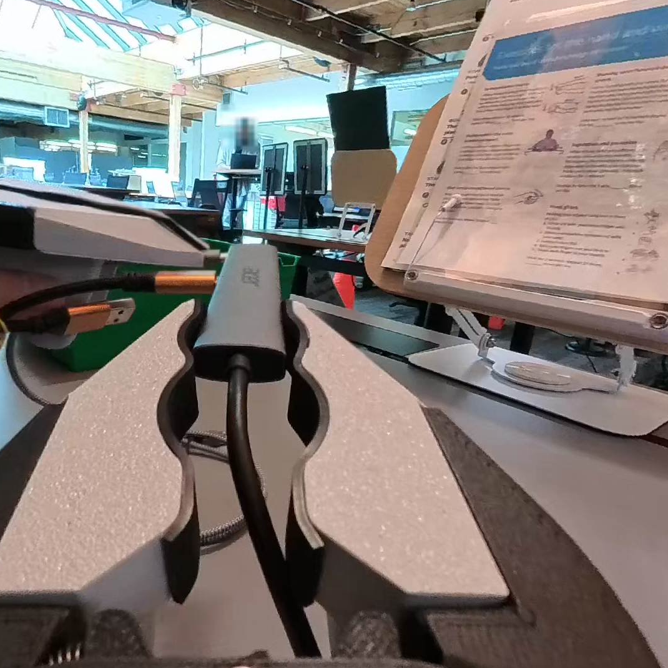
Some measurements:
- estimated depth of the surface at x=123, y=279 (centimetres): 17.1
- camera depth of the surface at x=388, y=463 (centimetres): 8.4
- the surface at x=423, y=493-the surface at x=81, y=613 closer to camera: surface at x=81, y=613
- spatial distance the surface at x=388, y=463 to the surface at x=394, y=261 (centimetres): 45.9
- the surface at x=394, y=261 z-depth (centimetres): 53.1
